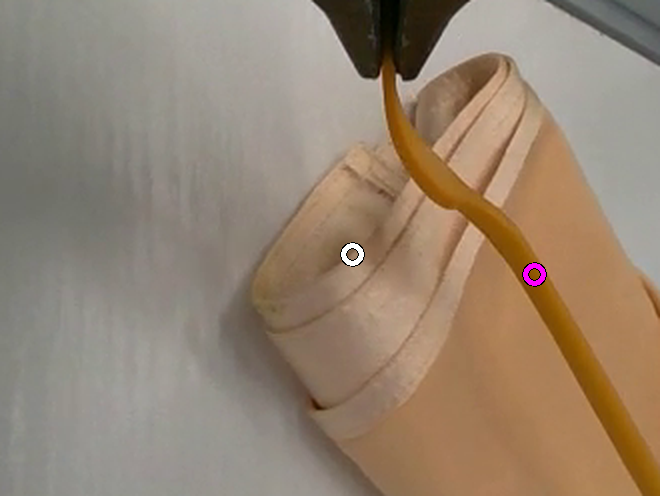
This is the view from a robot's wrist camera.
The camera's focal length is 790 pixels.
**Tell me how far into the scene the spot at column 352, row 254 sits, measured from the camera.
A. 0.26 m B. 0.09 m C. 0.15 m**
C

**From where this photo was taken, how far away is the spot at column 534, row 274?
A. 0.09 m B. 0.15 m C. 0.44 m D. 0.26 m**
B

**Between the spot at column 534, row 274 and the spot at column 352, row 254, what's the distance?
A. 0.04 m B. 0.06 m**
A

